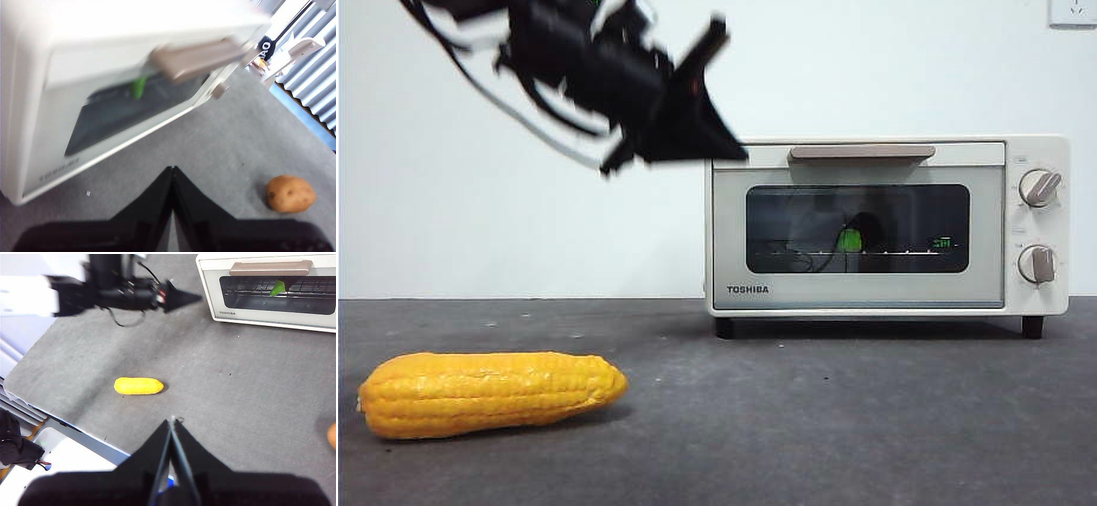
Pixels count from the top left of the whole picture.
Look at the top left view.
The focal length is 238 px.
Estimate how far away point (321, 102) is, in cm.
291.0
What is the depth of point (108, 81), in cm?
16.1
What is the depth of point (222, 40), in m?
0.24
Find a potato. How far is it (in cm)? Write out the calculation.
Pixel: (290, 193)
Endpoints: (265, 193), (315, 193)
Apparent size = 315 - 265 = 50 px
Actual size: about 8.7 cm
Distance = focal length * actual size / apparent size = 238 * 8.7 / 50 = 41.4 cm
